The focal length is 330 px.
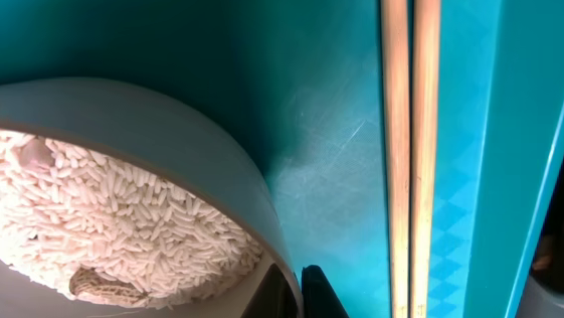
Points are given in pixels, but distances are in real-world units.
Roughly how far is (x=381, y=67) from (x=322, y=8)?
0.023m

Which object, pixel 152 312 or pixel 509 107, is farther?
pixel 152 312

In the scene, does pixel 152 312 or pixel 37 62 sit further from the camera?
pixel 152 312

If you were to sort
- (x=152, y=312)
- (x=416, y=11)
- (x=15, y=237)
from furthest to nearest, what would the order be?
1. (x=152, y=312)
2. (x=15, y=237)
3. (x=416, y=11)

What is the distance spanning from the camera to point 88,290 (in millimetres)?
128

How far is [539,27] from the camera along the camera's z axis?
0.258ft

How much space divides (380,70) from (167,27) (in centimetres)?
5.8

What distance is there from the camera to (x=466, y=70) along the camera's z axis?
91mm

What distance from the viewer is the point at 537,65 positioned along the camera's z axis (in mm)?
83

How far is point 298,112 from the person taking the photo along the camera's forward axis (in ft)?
0.322

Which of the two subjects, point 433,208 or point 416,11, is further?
point 433,208

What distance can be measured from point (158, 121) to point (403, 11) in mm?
67

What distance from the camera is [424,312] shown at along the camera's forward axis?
0.523 ft

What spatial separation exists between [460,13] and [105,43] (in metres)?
0.092

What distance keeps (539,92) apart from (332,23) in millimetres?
60

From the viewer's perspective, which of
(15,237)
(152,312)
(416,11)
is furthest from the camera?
(152,312)

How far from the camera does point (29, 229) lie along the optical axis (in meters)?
0.113

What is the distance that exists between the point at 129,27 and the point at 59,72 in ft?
0.081

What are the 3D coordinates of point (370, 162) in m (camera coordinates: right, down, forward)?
(0.030, 0.001, 0.108)

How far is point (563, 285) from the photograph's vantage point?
0.373ft

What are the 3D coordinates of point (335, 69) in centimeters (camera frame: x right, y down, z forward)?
(1.5, -2.5, 9.1)

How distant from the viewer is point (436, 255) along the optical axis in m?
0.136

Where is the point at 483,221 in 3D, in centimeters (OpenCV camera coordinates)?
(7.9, 2.5, 12.3)
